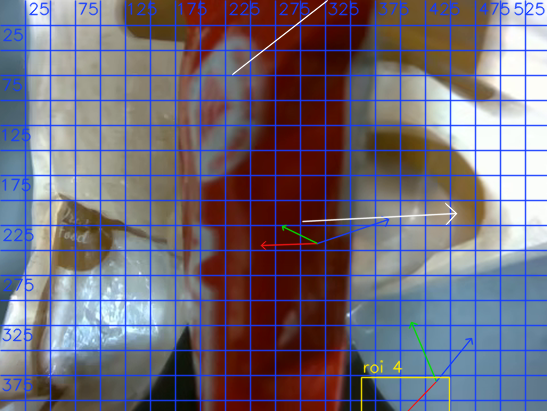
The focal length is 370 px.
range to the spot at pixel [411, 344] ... 110 millimetres.
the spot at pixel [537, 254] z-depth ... 103 millimetres.
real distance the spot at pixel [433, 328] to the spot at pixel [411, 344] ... 8 millimetres.
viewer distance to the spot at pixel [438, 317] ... 108 millimetres.
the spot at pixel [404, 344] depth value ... 110 millimetres.
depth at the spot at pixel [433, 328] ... 108 millimetres.
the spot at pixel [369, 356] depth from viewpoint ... 111 millimetres.
